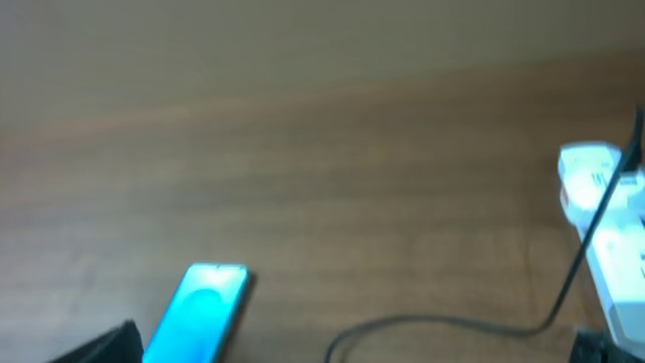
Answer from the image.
Of the two, the point at (514,239) and the point at (70,266), which one is farther back? -> The point at (70,266)
If I'm looking through this camera, how far away is the point at (141,7)? -> 620mm
I need to know which is nearer the camera, the point at (106,54) or the point at (534,73). -> The point at (534,73)
The point at (460,337) — depth? -> 335mm
Give the depth of the point at (258,215) relative to the camera. -> 488mm
